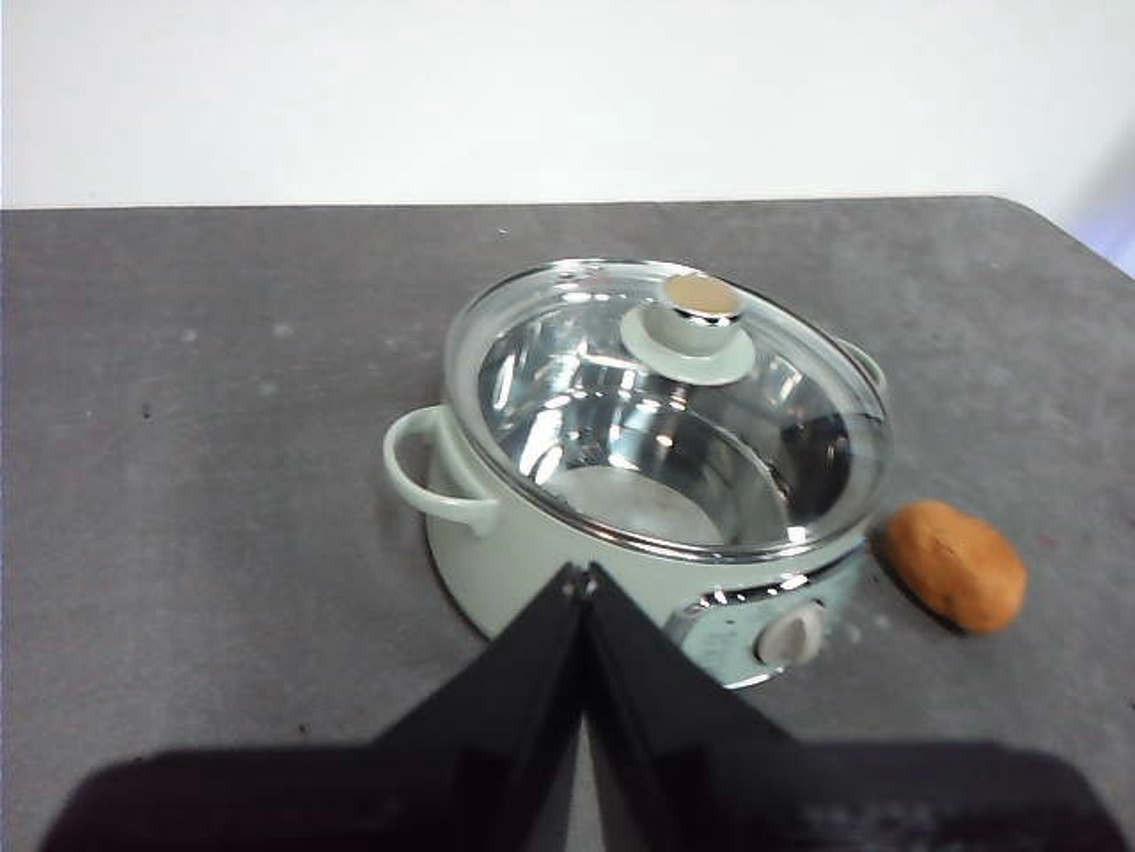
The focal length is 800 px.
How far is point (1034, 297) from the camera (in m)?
0.88
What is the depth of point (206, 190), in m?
0.73
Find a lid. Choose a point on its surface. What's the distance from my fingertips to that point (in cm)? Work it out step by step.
Where the fingertips would meet: pixel (579, 590), depth ≈ 13.3 cm
Lid: pixel (657, 403), depth ≈ 52.9 cm
Ahead = object depth − fingertip depth = 52.9 − 13.3 = 39.6 cm
Right of the fingertips ≈ 5.0 cm
Down from the fingertips ≈ -4.3 cm
Distance = √(ahead² + right² + down²) = √(39.6² + 5.0² + (-4.3)²) = 40.1 cm
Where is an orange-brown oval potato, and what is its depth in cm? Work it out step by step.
Position in the image: (963, 568)
Opposite edges: (921, 599), (993, 527)
Size in the image = √((993 − 921)² + (599 − 527)²) = 102 px
True size ≈ 6.4 cm
Distance from the camera = focal length × true size ÷ size in the image = 800 × 6.4 ÷ 102 = 50.2 cm
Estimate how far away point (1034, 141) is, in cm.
105.0
